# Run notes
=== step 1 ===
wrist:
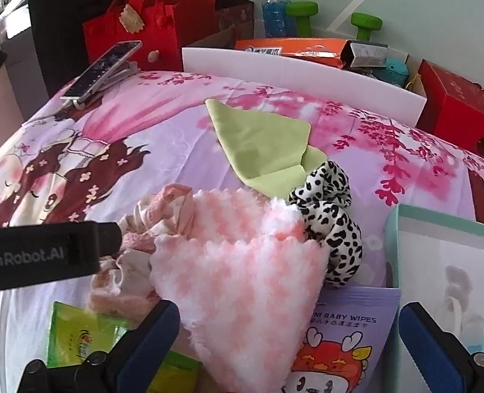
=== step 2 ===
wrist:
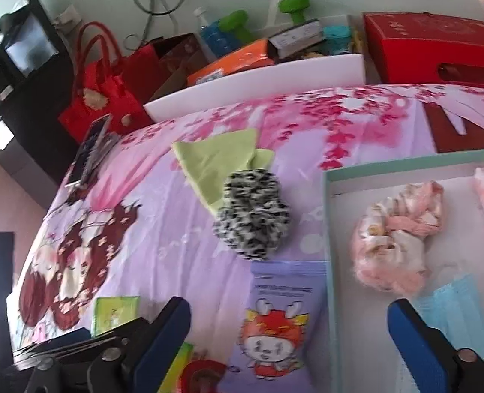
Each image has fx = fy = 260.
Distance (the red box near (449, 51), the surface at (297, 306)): 460 millimeters
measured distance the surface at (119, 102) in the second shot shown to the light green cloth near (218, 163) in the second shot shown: 361 millimeters
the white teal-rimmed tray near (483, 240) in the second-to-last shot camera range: 160 millimeters
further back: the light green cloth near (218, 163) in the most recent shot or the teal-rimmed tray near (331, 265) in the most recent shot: the light green cloth
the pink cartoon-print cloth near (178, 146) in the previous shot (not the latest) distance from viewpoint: 266 millimeters
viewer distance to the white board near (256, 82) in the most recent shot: 400 millimeters
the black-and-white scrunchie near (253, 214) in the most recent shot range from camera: 194 millimeters
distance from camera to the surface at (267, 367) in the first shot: 96 millimeters
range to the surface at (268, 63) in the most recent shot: 373 millimeters
